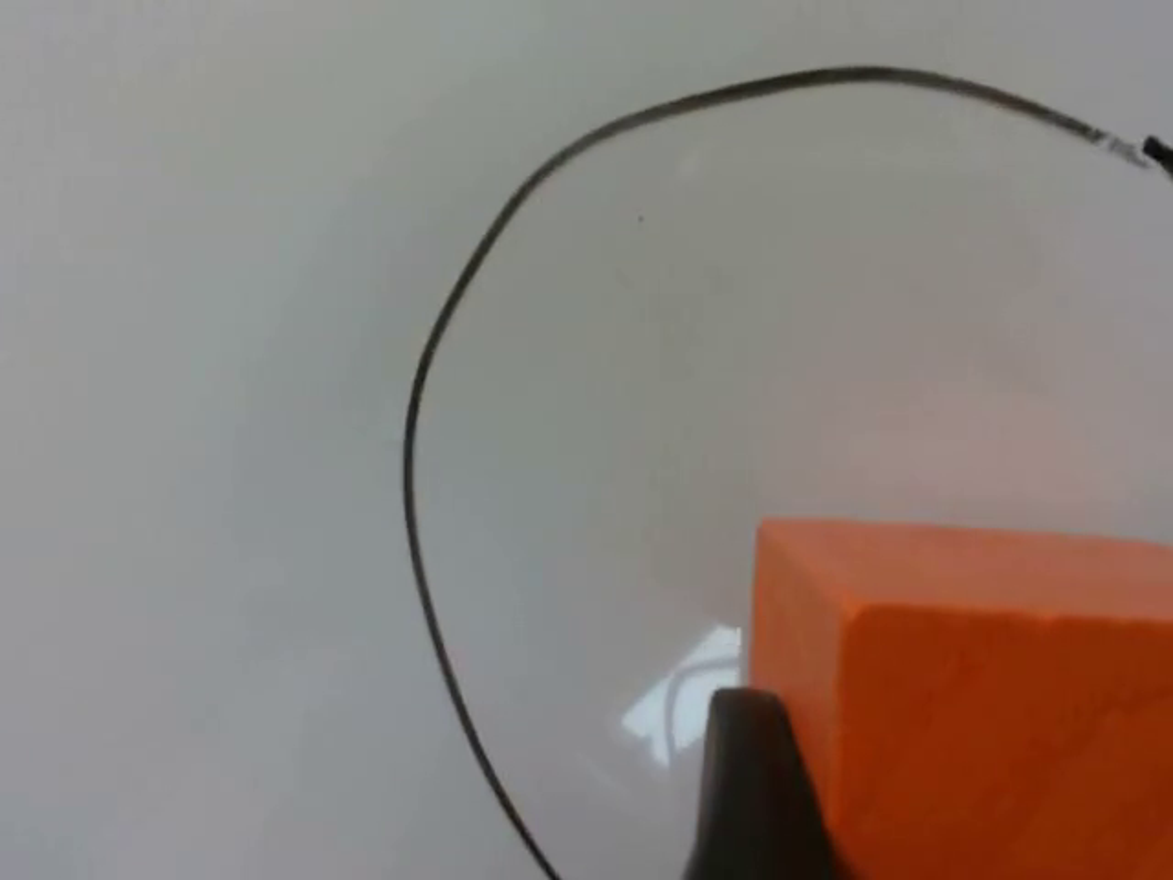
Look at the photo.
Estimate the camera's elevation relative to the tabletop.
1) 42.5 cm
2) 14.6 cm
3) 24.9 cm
2) 14.6 cm
